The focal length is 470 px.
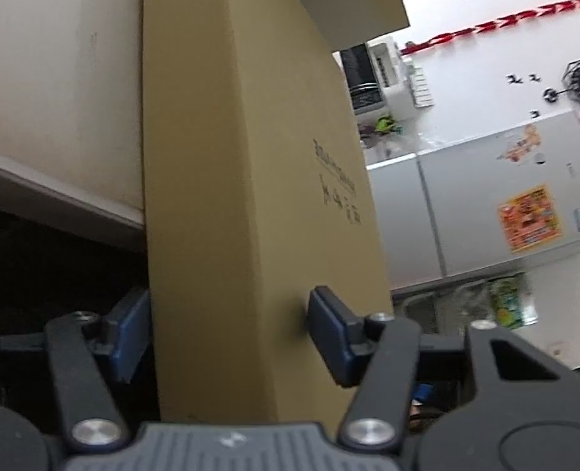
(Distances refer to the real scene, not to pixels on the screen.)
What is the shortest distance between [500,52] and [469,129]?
0.53 metres

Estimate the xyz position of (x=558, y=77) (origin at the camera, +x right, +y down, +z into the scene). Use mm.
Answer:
(1499, -808, 2155)

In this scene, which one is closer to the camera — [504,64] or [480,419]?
[480,419]

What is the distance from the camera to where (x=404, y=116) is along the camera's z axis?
2.34 meters

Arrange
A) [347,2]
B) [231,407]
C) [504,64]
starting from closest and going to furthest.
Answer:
[231,407]
[347,2]
[504,64]

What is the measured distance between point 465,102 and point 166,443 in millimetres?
2587

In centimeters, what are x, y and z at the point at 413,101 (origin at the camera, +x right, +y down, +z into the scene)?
(64.8, -67.1, 228.1)

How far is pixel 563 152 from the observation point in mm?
1544

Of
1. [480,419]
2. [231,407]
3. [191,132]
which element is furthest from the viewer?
[191,132]

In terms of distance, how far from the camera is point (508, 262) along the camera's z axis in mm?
1546

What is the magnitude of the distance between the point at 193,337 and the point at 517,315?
6.189 feet

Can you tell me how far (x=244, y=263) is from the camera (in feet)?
0.44

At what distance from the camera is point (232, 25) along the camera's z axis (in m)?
0.15

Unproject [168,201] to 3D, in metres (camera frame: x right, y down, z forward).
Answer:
(-0.038, -0.010, 0.143)

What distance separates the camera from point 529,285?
193.8 centimetres

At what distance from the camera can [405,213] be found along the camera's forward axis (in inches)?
68.34

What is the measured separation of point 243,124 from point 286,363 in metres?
0.07

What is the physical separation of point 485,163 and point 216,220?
1.72 metres

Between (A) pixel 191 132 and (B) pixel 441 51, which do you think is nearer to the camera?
(A) pixel 191 132

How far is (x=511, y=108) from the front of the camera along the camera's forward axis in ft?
7.33

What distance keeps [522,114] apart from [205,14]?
8.120 feet

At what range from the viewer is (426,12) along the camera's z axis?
8.318ft

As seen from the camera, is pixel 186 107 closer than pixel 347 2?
Yes
